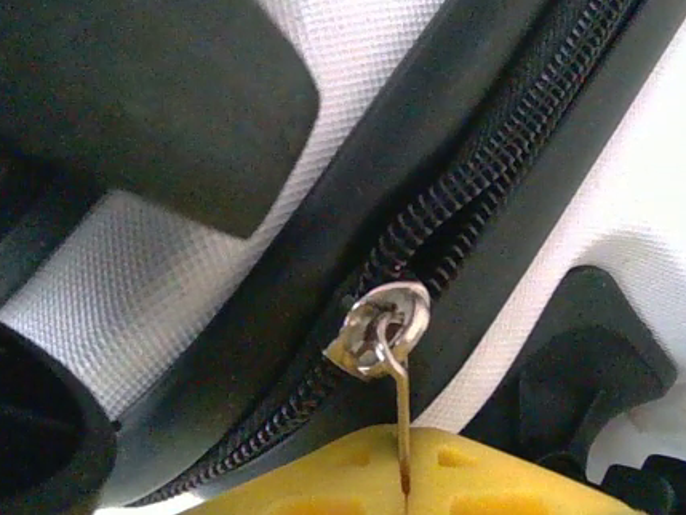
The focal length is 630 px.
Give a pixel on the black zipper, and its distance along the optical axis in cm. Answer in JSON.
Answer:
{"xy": [526, 136], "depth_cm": 8.9}

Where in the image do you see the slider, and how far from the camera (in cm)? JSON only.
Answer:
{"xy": [379, 328], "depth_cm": 8.7}

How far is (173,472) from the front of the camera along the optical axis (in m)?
0.099

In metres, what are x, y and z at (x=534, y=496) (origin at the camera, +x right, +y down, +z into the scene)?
(0.022, 0.027, 0.070)

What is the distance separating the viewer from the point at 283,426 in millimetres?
94

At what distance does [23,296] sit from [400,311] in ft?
0.171

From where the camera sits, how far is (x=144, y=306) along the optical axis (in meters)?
0.087

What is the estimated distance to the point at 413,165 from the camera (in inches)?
3.36

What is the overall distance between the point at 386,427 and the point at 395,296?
19 mm

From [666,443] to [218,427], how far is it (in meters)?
0.134

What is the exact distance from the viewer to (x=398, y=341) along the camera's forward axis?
8.7cm

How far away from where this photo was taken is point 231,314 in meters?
0.090

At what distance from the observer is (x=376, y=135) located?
0.279ft

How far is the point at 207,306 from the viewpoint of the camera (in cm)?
8.9

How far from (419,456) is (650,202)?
2.98 inches

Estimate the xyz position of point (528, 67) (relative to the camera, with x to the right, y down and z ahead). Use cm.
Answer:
(2.7, -2.8, 8.9)
